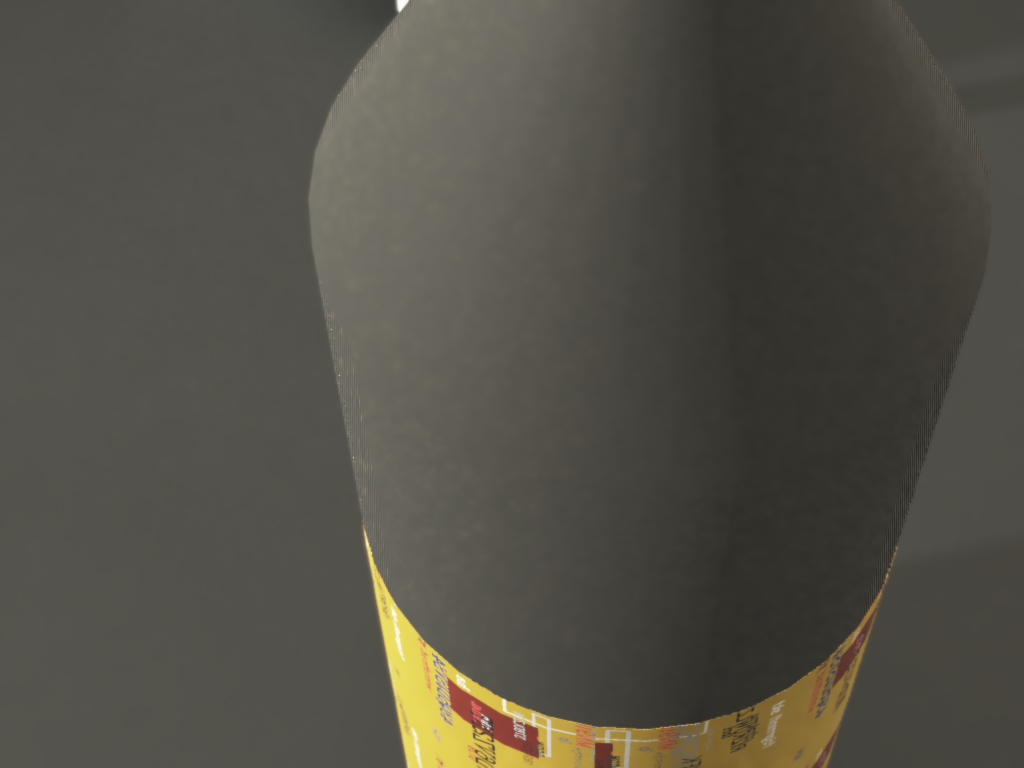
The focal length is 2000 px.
Which is farther away in this picture, the spot at pixel [376, 642] or the spot at pixel [863, 224]? Return JSON.
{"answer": "spot at pixel [376, 642]"}
Which is closer to the camera if you compare the spot at pixel [6, 279] and the spot at pixel [448, 734]? Return JSON.
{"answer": "spot at pixel [448, 734]"}
Tell me the distance from the camera to the spot at pixel [2, 135]. (Unit: mm) Return JSON.
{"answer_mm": 561}
Which one is more in the foreground, the spot at pixel [817, 300] or the spot at pixel [203, 264]? Return JSON.
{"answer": "spot at pixel [817, 300]"}
Length of the straight line joining the spot at pixel [448, 734] and the spot at pixel [817, 300] (mm)? Return JSON.
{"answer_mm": 138}
